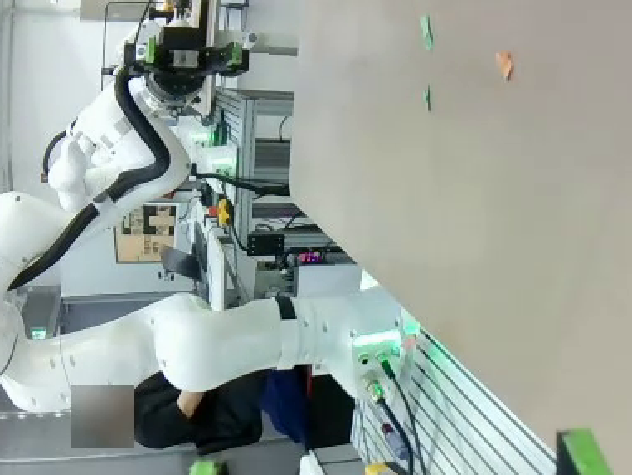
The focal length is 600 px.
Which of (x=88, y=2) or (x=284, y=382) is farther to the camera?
(x=88, y=2)

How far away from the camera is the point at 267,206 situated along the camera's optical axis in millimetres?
2237

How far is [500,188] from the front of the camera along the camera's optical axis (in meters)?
0.509

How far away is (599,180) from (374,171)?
383 mm

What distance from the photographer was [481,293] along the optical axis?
0.540 metres

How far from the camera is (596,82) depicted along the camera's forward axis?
0.395 metres

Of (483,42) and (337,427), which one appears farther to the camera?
(337,427)

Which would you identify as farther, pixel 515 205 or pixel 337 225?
pixel 337 225

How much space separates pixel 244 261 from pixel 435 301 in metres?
1.641

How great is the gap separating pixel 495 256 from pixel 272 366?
1.503 feet

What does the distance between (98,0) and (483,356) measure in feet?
16.592

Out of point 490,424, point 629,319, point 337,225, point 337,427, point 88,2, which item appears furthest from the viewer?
point 88,2

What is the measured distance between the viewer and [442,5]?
0.593m

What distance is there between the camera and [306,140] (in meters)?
1.053

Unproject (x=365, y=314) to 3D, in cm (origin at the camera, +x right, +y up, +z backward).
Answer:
(7.5, -11.7, -91.1)

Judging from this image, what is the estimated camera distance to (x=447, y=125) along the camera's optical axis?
0.588 m

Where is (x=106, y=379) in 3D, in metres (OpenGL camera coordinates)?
(-0.307, -0.201, -0.831)

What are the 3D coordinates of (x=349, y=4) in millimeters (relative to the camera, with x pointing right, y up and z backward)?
(43, 332, -819)

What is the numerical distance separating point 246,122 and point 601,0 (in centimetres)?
185.7

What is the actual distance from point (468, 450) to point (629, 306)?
0.436 m

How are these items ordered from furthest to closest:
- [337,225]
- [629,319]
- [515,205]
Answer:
[337,225]
[515,205]
[629,319]

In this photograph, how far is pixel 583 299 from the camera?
1.364 feet

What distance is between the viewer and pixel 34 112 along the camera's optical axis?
16.075 ft
